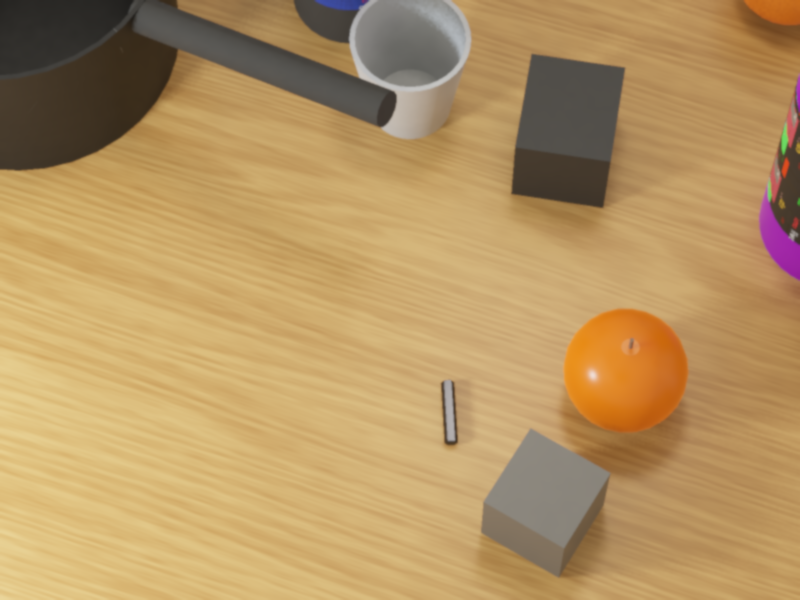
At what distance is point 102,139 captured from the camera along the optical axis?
1.45 m

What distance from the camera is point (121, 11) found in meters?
1.50

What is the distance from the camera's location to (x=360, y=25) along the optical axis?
141.1cm

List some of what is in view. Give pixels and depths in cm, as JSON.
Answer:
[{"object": "block", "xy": [567, 130], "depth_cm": 139.4}]

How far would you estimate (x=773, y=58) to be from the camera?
1.48m

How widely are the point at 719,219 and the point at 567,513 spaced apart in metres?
0.24

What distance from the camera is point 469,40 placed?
4.593ft

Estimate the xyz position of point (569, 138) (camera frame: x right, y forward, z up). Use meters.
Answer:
(0.101, 1.391, 0.096)

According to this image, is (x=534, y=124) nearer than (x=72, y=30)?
Yes

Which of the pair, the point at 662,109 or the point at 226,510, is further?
the point at 662,109

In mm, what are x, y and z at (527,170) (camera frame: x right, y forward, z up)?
(77, 1412, 78)

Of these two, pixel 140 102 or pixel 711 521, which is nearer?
pixel 711 521

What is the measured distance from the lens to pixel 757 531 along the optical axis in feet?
4.43

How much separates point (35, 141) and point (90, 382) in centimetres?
15.2

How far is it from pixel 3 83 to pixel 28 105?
0.100ft

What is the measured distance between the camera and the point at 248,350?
1400 millimetres

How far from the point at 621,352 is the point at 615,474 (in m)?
0.08

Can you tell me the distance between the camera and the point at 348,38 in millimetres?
1484
